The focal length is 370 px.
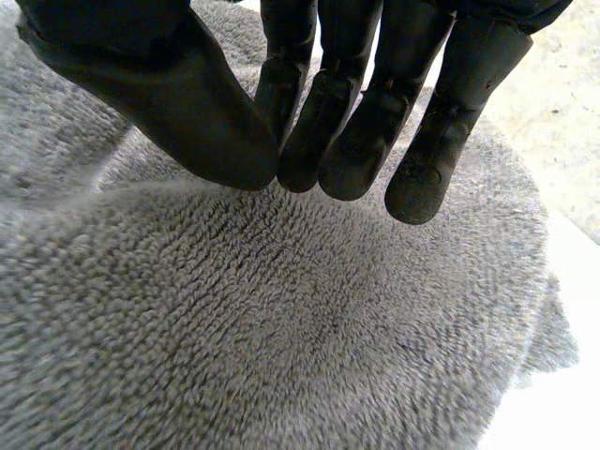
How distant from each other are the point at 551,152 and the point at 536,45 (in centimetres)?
17.4

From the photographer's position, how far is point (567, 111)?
0.527 metres

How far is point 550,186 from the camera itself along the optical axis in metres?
0.538

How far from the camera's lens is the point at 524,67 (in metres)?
0.580

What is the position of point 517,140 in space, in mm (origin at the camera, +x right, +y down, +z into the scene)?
(350, -130, 580)

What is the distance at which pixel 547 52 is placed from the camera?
55.4cm

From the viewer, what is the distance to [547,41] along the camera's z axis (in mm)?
555

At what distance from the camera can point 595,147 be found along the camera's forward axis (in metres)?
0.497

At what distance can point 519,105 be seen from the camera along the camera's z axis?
58.2cm

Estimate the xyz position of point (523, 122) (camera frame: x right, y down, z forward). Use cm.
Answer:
(35.7, -15.7, 57.6)

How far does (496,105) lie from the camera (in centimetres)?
61.3

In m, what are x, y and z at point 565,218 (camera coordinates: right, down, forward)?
(0.374, -0.004, 0.508)

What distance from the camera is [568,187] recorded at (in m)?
0.519
